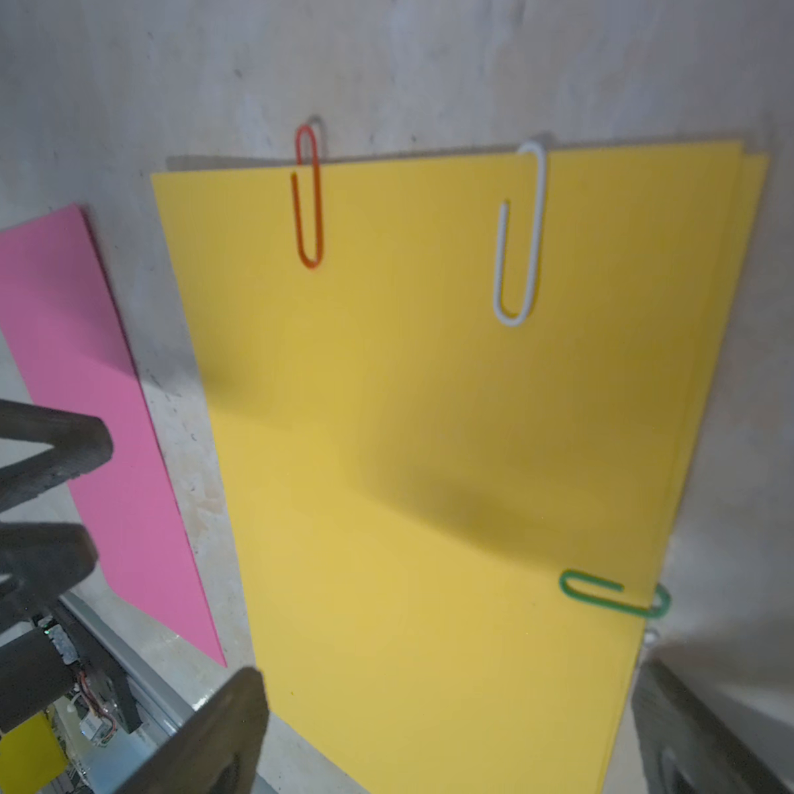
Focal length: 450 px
1. How much approach distance remains between the fingertips and the yellow document near (444, 448)?
The yellow document near (444, 448) is 2.6cm ahead.
2. how far left right up down to get on the yellow document near (444, 448)
About 0.3cm left and 3.7cm up.
